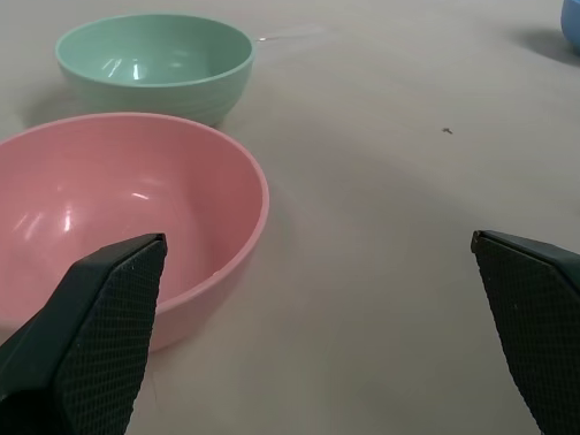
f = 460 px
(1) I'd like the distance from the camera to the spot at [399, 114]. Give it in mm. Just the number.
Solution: 361
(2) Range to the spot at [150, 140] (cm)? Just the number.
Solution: 23
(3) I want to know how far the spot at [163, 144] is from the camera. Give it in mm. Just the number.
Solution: 231
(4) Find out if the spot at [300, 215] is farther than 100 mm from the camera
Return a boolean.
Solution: True
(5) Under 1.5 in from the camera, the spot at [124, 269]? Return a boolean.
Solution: False
